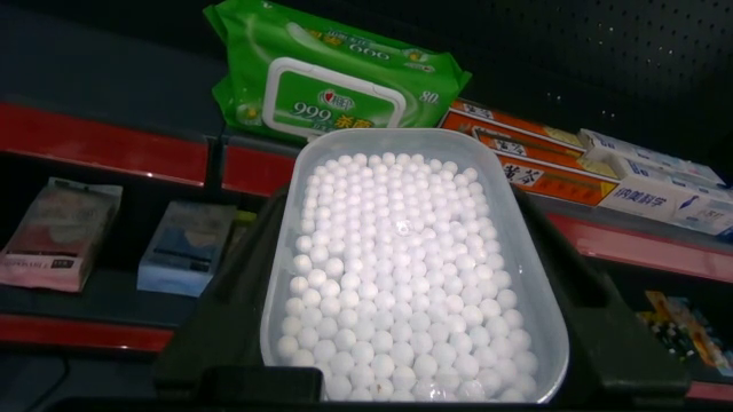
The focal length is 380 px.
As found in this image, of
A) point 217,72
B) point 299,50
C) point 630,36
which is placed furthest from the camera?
point 630,36

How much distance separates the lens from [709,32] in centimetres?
58.0

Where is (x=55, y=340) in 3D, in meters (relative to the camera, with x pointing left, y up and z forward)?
(0.490, -0.213, 0.598)

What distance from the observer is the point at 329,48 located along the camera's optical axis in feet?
0.95

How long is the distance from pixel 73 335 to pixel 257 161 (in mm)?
516

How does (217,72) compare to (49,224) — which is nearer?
(217,72)

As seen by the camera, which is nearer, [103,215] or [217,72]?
[217,72]

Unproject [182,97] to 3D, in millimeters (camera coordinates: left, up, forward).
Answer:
(174, 105, 362)

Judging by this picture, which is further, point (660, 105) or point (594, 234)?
point (660, 105)

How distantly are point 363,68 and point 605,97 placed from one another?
55.0cm

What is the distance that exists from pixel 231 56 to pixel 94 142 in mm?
141

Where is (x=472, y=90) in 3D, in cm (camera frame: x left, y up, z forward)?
(-17.6, 18.7, 60.7)

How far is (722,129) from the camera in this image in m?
0.70

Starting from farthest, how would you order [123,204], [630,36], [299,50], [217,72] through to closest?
[123,204], [630,36], [217,72], [299,50]

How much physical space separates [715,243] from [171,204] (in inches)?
33.88

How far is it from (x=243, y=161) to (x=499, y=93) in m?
0.46

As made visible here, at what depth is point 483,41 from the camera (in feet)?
1.88

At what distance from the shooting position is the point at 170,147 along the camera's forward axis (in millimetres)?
326

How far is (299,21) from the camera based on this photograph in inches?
11.93

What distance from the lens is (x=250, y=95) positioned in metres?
0.31

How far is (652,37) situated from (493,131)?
39.1 centimetres

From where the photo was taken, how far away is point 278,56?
0.943 feet

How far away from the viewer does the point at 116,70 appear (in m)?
0.36
